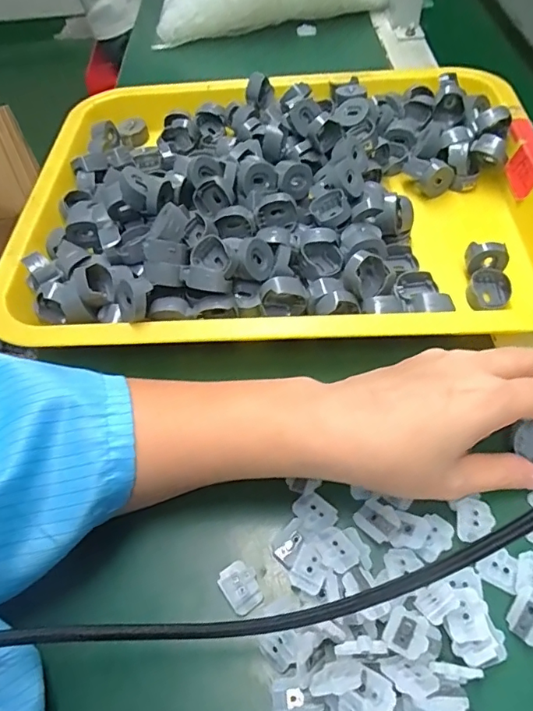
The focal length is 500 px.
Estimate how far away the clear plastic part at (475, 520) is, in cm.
24.1
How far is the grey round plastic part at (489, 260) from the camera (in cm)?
32.6
